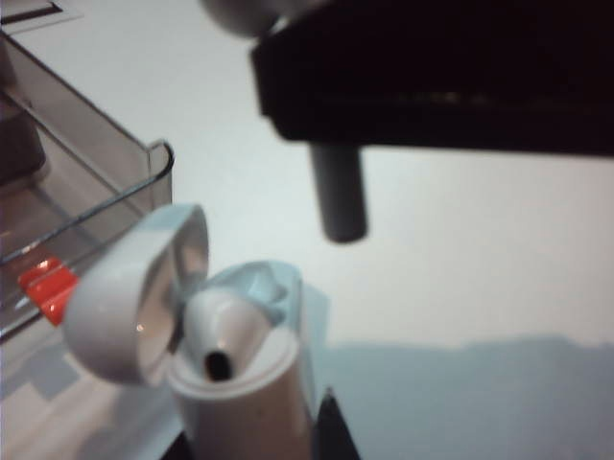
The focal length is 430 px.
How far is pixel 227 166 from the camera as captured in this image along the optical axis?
0.321 metres

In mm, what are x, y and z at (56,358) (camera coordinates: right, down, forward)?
(-125, 62, 211)

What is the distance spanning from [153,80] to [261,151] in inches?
4.71

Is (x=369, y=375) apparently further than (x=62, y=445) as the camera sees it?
Yes

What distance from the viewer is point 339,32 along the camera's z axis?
42mm

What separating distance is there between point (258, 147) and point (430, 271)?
161 millimetres

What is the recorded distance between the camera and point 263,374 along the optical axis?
0.204 ft

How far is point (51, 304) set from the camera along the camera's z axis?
14.9cm

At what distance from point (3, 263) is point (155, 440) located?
107mm

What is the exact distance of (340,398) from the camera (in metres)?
0.225

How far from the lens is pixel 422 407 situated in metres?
0.231

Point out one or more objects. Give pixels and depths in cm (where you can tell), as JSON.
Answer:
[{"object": "white earphone case", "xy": [239, 383], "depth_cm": 6.1}, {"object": "pulled-out smoky tray", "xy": [97, 181]}]

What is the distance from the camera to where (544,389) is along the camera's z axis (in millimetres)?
252

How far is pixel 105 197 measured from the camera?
27.9cm

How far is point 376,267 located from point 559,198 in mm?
196

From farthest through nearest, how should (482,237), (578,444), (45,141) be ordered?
(482,237)
(45,141)
(578,444)

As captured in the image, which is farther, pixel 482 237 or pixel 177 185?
pixel 482 237

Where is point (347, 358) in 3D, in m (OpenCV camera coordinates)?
(0.018, 0.070, 0.240)
